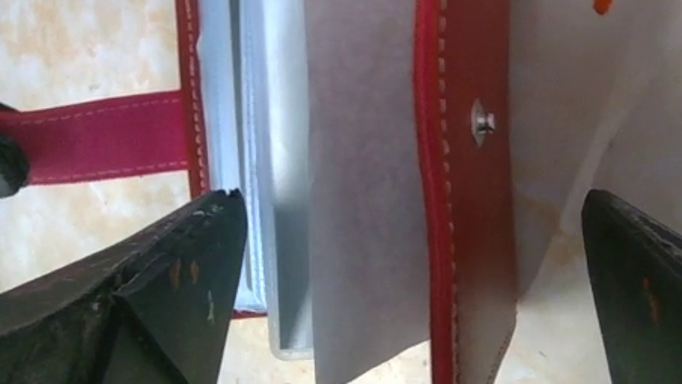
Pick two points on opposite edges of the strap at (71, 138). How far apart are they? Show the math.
True span: about 1.8 cm
Edges: (69, 105), (75, 182)
Span in pixels = sqrt((75 - 69)^2 + (182 - 105)^2) = 77 px
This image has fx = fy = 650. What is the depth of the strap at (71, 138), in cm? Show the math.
Depth = focal length * true span / span in pixels = 650 * 1.8 / 77 = 15.2 cm
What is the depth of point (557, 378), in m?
0.162
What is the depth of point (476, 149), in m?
0.121
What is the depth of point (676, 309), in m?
0.095
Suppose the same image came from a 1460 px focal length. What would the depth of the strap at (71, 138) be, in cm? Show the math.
Depth = focal length * true span / span in pixels = 1460 * 1.8 / 77 = 34.1 cm
